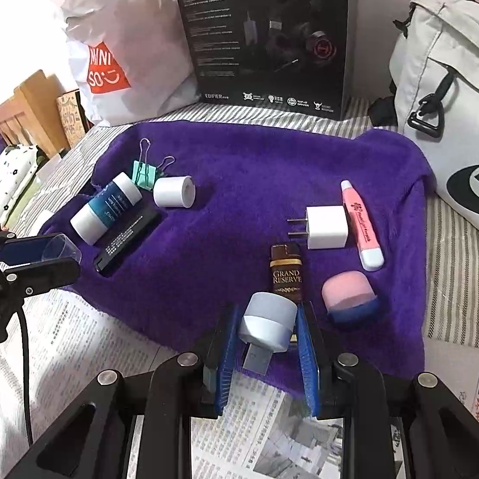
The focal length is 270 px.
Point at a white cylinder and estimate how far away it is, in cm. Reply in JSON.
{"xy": [170, 192], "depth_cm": 22.3}
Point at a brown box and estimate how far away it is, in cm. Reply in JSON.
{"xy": [72, 114], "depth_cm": 56.5}
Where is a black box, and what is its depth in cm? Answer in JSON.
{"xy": [268, 17], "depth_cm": 21.7}
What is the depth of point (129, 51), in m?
0.233
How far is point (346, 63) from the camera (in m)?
0.246
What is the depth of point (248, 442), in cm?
13.7
